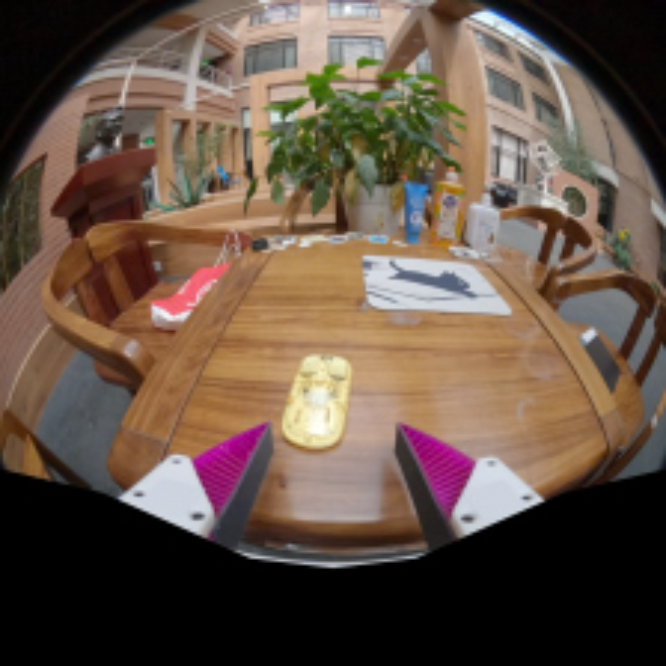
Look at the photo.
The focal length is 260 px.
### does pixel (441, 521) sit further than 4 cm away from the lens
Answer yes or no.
yes

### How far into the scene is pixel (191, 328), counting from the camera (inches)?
I'd estimate 14 in.

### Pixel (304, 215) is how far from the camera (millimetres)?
Roughly 1705 mm from the viewpoint.

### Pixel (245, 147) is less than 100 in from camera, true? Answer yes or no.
no

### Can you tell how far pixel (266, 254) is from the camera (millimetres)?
Its depth is about 565 mm.

